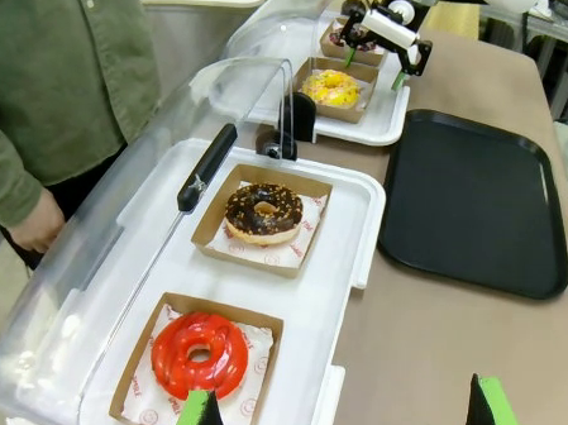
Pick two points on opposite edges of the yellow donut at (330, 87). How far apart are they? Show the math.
Actual size ≈ 9.4 cm
Edge pixels: (302, 83), (359, 92)
Size in pixels = √((359 − 302)² + (92 − 83)²) = 58 px
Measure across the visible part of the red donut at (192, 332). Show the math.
Actual size ≈ 9.1 cm
Edge pixels: (152, 356), (247, 356)
Size in pixels = 247 − 152 = 95 px
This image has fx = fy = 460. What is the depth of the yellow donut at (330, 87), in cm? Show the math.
Distance from the camera = focal length × actual size ÷ size in pixels = 460 × 9.4 ÷ 58 = 74.6 cm
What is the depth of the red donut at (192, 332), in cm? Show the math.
Distance from the camera = focal length × actual size ÷ size in pixels = 460 × 9.1 ÷ 95 = 44.1 cm
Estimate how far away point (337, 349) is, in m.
0.47
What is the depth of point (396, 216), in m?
0.59
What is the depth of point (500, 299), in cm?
51.9
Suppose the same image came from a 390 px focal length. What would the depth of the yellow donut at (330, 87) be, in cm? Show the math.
Distance from the camera = focal length × actual size ÷ size in pixels = 390 × 9.4 ÷ 58 = 63.2 cm
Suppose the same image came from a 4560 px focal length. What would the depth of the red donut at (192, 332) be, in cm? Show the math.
Distance from the camera = focal length × actual size ÷ size in pixels = 4560 × 9.1 ÷ 95 = 436.8 cm
